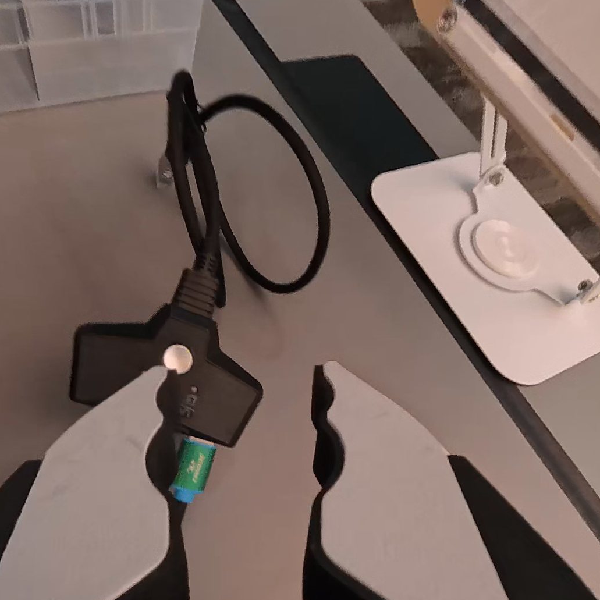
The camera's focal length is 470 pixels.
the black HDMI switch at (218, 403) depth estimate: 237 mm.
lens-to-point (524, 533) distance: 75 mm.
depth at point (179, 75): 270 mm.
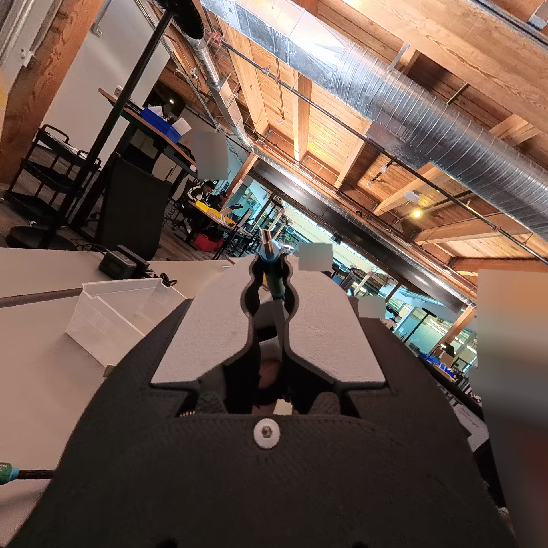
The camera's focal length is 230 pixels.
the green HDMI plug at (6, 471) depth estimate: 212 mm.
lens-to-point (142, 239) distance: 1110 mm.
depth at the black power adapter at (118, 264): 637 mm.
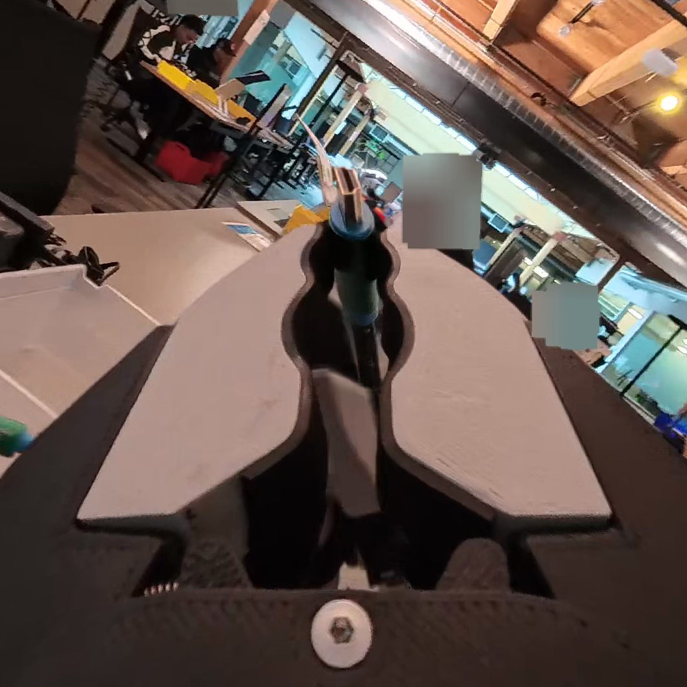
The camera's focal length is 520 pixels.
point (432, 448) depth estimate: 75 mm.
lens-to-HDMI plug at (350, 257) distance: 125 mm.
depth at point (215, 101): 4430 mm.
